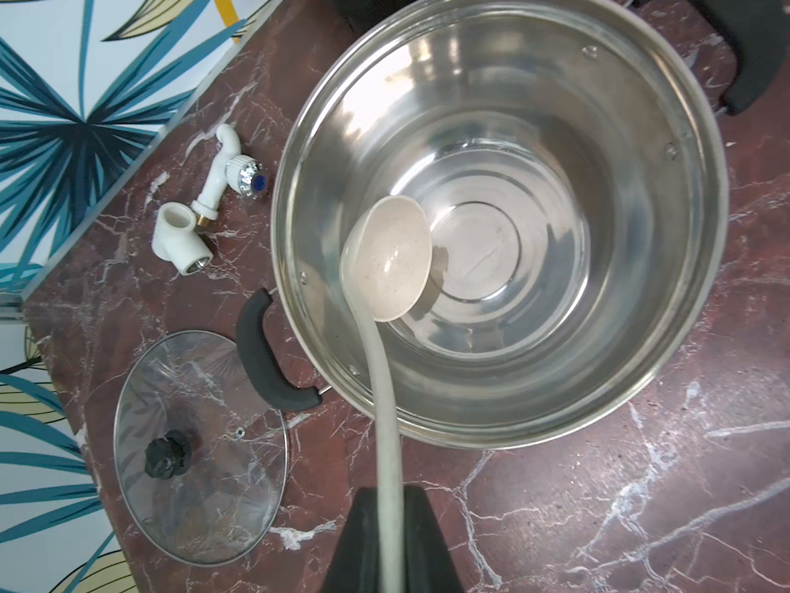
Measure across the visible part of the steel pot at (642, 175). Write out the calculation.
Actual size ≈ 25.7 cm
Edge pixels: (270, 224), (725, 224)
Size in pixels = 725 - 270 = 455 px
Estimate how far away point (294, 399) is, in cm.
22.1
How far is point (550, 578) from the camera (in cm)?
28.9
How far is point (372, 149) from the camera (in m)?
0.27
